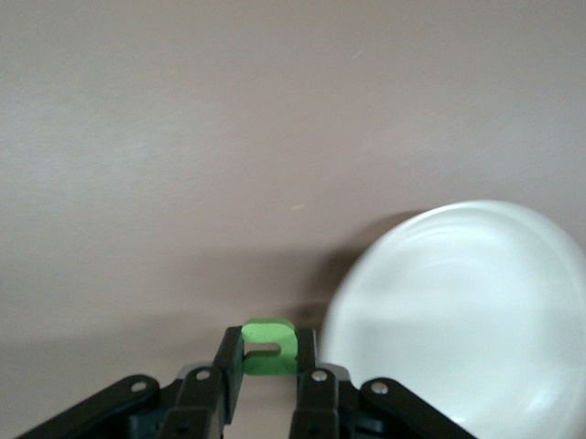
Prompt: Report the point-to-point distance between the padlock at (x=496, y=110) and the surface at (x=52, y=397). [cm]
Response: not in view

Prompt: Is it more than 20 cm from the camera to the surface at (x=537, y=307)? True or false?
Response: true

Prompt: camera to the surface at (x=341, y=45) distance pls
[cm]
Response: 23.0

